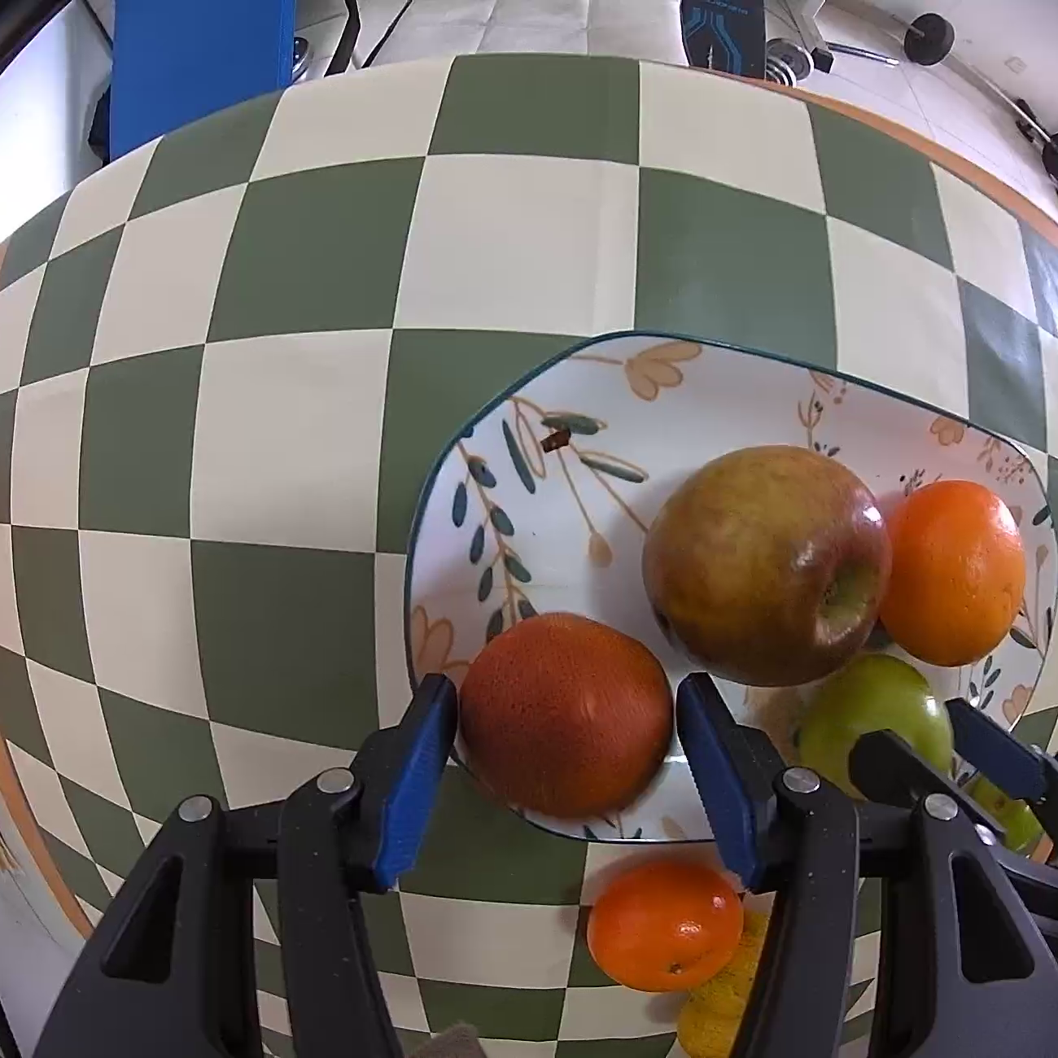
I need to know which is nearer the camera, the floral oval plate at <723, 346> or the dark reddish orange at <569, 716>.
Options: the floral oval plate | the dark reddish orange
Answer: the dark reddish orange
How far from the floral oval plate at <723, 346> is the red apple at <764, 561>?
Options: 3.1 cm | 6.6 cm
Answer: 6.6 cm
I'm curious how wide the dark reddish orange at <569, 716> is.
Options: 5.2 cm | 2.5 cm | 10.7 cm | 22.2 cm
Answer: 5.2 cm
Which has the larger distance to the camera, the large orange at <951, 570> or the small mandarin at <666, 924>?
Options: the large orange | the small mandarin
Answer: the small mandarin
